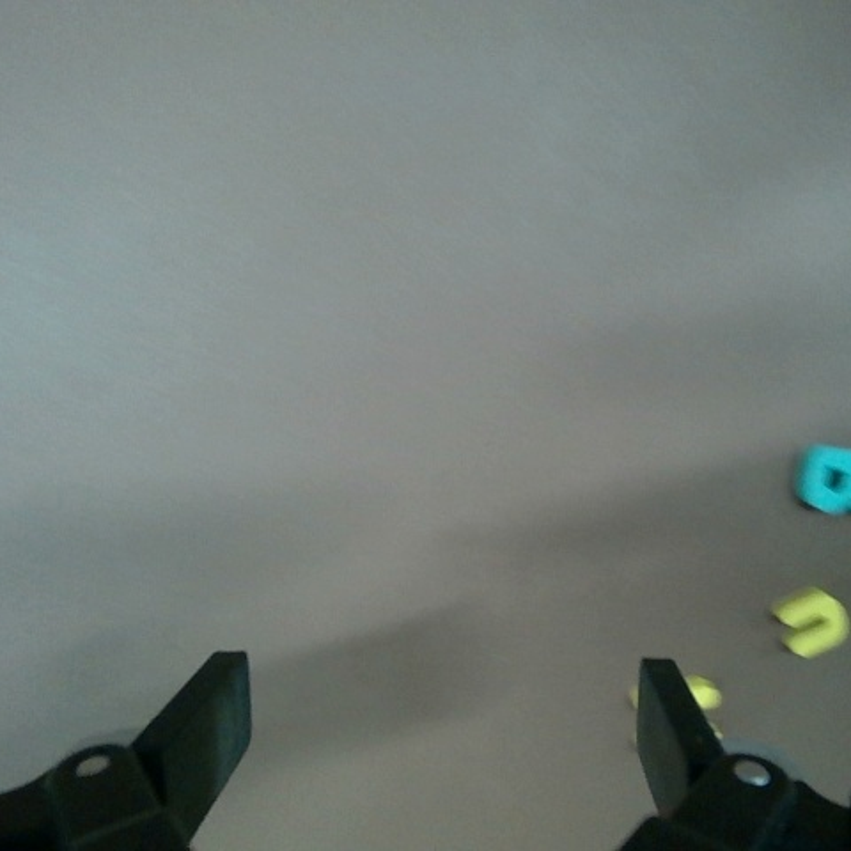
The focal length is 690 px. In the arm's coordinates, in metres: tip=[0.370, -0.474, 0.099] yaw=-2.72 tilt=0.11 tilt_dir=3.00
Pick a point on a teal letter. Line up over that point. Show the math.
Teal letter: at (846, 477)
Spot straight below the gripper: (437, 553)
Error right in the picture ≈ 0.163 m
Error up in the picture ≈ 0.024 m
Picture right, in the arm's axes = (cos(yaw), sin(yaw)) = (cos(-2.72), sin(-2.72)) = (-0.912, -0.409)
Picture up, in the arm's axes = (-sin(yaw), cos(yaw)) = (0.409, -0.912)
Move = error right · picture right + error up · picture up = 0.163 · (-0.912, -0.409) + 0.024 · (0.409, -0.912) = (-0.139, -0.089) m
Goal = tip + move = (0.370, -0.474) + (-0.139, -0.089) = (0.231, -0.563) m
Distance to move = √((-0.139)² + (-0.089)²) = 0.165 m
Lined up before moving (within 0.02 m)? 0.165 ≥ 0.02, so no
